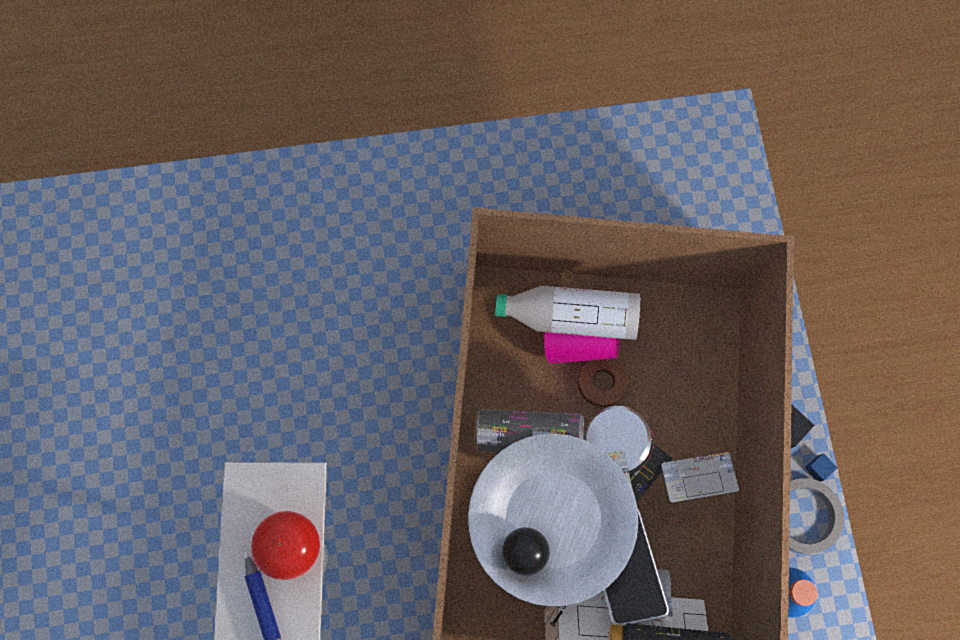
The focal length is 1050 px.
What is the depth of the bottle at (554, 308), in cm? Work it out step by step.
Actual size ≈ 18.6 cm
Opposite edges: (496, 304), (638, 316)
Size in pixels = √((638 - 496)² + (316 - 304)²) = 143 px
Distance = focal length × actual size / size in pixels = 1050 × 18.6 / 143 = 136.6 cm
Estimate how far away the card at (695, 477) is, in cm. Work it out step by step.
Actual size ≈ 8.4 cm
Opposite edges: (666, 482), (733, 471)
Size in pixels = √((733 - 666)² + (482 - 471)²) = 68 px
Distance = focal length × actual size / size in pixels = 1050 × 8.4 / 68 = 129.7 cm
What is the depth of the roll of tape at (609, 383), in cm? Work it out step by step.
Actual size ≈ 6.8 cm
Opposite edges: (578, 383), (627, 383)
Size in pixels = 627 - 578 = 49 px
Distance = focal length × actual size / size in pixels = 1050 × 6.8 / 49 = 145.7 cm
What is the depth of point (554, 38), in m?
2.334
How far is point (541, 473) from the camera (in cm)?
128.2
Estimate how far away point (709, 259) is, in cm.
139.0
